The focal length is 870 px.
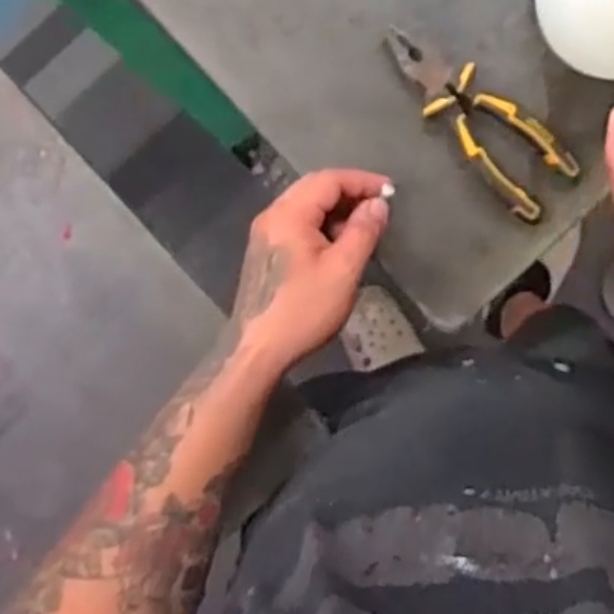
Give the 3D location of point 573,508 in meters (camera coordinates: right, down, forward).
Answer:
(0.112, 0.085, 0.364)

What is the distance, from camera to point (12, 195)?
0.606m

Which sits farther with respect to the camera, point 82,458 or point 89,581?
point 82,458

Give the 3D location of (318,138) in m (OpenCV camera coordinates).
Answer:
(0.008, -0.116, 0.591)

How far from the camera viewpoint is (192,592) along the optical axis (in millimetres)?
512

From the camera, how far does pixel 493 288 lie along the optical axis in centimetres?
58.9

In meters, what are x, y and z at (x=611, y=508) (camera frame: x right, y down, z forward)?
(0.129, 0.085, 0.364)

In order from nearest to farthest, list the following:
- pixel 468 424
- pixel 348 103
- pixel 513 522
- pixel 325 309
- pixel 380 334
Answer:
pixel 513 522 < pixel 468 424 < pixel 325 309 < pixel 348 103 < pixel 380 334

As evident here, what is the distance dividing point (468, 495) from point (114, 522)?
0.208 metres

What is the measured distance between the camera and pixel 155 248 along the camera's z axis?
61.2 centimetres

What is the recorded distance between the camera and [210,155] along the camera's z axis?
133.2 centimetres

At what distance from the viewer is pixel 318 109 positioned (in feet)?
1.933

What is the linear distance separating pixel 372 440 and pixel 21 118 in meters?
0.335

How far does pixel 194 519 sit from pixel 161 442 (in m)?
0.048

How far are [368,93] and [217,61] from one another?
10.7 centimetres

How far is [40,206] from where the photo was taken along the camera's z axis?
0.604m

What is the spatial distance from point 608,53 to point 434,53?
115 millimetres

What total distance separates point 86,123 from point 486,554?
1129mm

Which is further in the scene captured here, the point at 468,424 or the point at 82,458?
the point at 82,458

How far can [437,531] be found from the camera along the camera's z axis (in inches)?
14.53

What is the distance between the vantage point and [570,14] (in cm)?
51.7

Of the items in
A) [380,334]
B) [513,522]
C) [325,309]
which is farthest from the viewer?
[380,334]

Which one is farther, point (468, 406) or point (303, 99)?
point (303, 99)
